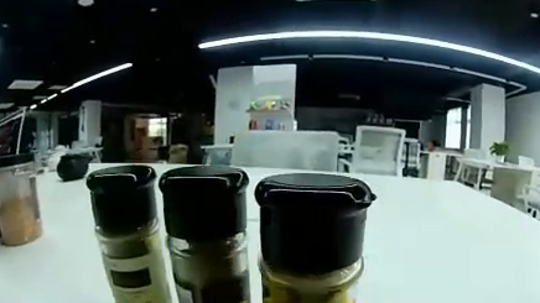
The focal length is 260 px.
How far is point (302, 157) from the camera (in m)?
1.04
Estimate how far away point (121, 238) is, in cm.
10.2
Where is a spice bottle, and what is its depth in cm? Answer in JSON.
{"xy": [311, 287], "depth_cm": 8.3}
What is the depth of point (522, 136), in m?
4.19
